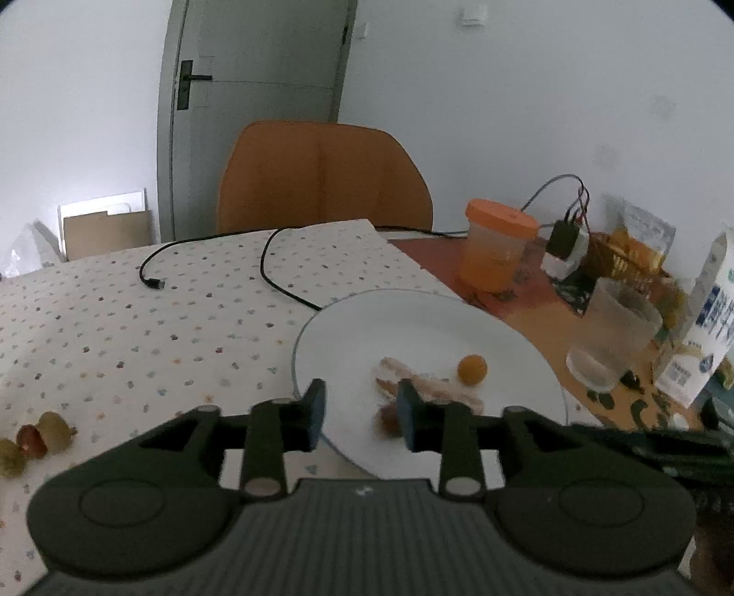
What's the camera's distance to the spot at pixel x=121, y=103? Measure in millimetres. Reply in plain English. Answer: It's roughly 978 mm from the lens.
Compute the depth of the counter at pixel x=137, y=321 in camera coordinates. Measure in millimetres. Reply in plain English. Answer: It's 269 mm away.
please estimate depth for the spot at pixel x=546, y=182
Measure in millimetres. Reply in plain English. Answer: Approximately 752 mm.
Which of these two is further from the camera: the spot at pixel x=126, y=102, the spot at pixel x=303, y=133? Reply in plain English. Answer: The spot at pixel x=126, y=102 lies farther out.
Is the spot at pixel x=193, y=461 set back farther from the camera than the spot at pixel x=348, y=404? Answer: No.
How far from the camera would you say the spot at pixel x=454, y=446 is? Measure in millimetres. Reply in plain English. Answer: About 76 mm from the camera.
